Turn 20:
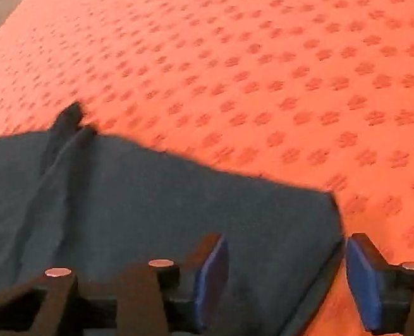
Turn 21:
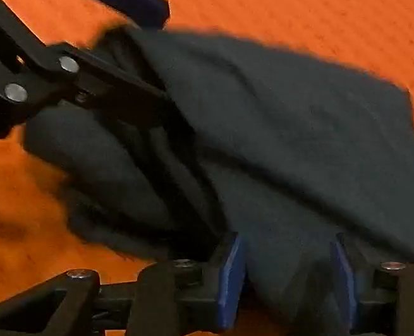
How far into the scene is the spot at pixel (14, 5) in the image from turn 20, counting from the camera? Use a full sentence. The estimated depth of the spot at pixel (14, 5) in the image from turn 20 from the camera is 276.7 centimeters.
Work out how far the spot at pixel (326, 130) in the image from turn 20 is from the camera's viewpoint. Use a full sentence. The spot at pixel (326, 130) in the image from turn 20 sits 27.3 centimeters from the camera.
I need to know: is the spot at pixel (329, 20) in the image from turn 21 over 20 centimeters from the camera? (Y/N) Y
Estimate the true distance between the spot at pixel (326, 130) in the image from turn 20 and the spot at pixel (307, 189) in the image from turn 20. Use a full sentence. The vector from the spot at pixel (326, 130) in the image from turn 20 to the spot at pixel (307, 189) in the image from turn 20 has a length of 5.3 centimeters.
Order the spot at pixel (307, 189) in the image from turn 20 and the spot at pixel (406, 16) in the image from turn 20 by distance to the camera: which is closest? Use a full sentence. Between the spot at pixel (406, 16) in the image from turn 20 and the spot at pixel (307, 189) in the image from turn 20, the nearer to the camera turns out to be the spot at pixel (307, 189) in the image from turn 20.
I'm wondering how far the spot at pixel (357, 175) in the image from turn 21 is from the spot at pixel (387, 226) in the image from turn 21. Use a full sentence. The distance separating the spot at pixel (387, 226) in the image from turn 21 and the spot at pixel (357, 175) in the image from turn 21 is roughly 3.0 centimeters.
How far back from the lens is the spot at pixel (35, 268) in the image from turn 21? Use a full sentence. As far as I can tell, the spot at pixel (35, 268) in the image from turn 21 is 25.2 centimeters from the camera.
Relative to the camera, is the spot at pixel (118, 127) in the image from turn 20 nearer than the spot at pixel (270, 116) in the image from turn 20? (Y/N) N
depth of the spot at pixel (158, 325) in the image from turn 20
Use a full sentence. The spot at pixel (158, 325) in the image from turn 20 lies at roughly 7.6 centimeters from the camera.
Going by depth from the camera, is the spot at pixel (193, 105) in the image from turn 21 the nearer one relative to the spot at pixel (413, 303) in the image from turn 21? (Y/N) N
